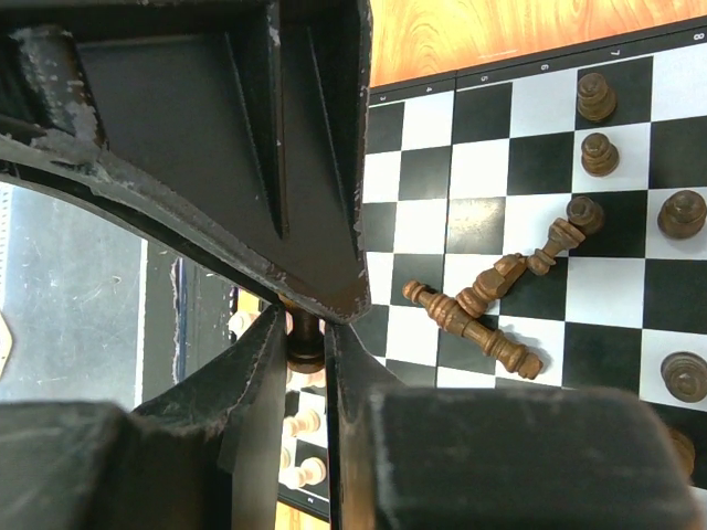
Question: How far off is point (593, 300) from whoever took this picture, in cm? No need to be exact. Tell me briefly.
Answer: Point (593, 300) sits 23 centimetres from the camera.

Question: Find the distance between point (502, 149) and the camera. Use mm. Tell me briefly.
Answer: The distance from the camera to point (502, 149) is 260 millimetres.

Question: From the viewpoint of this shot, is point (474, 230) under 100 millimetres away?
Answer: No

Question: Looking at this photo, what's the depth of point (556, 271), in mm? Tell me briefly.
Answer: Relative to the camera, point (556, 271) sits at a depth of 240 millimetres.

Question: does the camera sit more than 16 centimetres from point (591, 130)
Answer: Yes

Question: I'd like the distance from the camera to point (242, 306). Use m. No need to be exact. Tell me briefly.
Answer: Point (242, 306) sits 0.38 metres from the camera.

